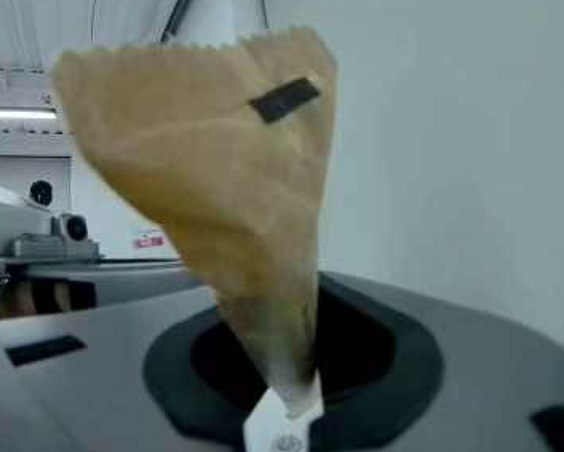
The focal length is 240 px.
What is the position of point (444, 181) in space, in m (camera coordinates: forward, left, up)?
(0.446, -0.351, 0.080)

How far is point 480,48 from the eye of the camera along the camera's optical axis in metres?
0.301

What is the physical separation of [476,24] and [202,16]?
1.312 m

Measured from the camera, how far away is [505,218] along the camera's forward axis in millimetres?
365

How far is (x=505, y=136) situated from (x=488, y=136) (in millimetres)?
36

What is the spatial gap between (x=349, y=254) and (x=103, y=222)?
1434 millimetres

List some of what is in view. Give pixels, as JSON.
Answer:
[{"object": "packet", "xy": [218, 176]}]

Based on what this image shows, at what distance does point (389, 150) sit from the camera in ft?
1.746

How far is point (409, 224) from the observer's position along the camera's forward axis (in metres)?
0.534

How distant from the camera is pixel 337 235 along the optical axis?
71.6 cm

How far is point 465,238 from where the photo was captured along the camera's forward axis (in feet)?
1.439

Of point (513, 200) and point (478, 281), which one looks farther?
point (478, 281)

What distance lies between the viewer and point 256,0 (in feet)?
2.586

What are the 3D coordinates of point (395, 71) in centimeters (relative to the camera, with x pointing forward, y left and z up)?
(46.2, -27.7, 36.9)

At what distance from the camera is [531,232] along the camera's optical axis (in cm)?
33.1

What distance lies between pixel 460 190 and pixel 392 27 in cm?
44.7

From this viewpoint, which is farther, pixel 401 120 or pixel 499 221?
pixel 401 120

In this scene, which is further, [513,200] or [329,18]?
[329,18]
